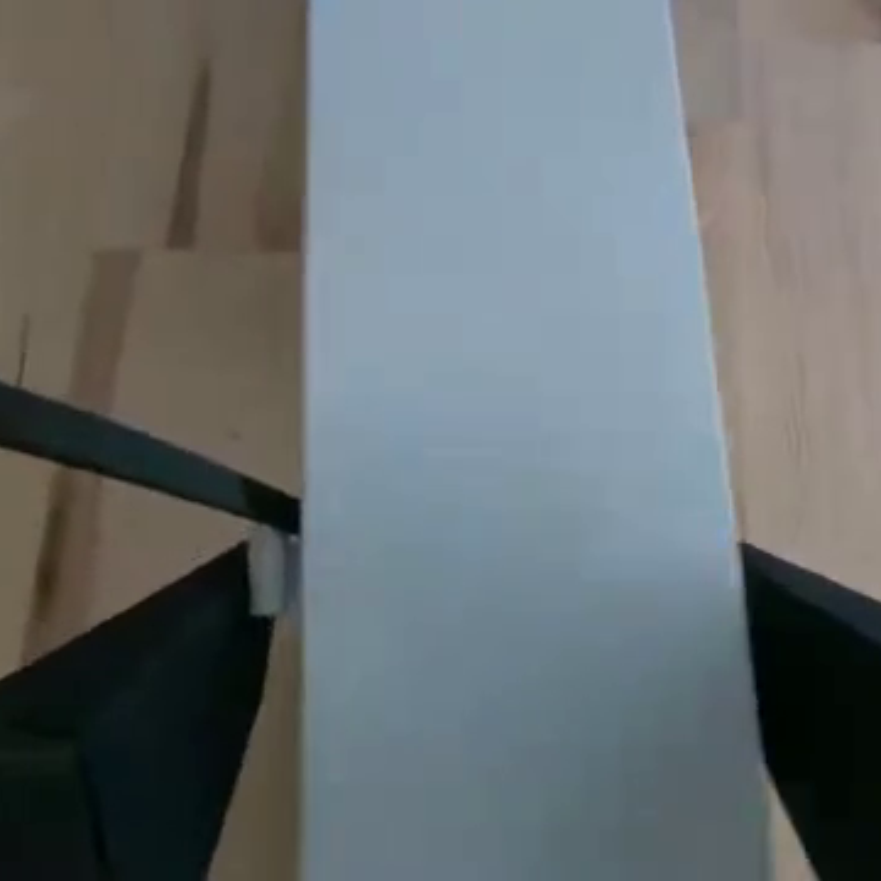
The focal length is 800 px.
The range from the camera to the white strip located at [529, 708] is 8.0 cm.
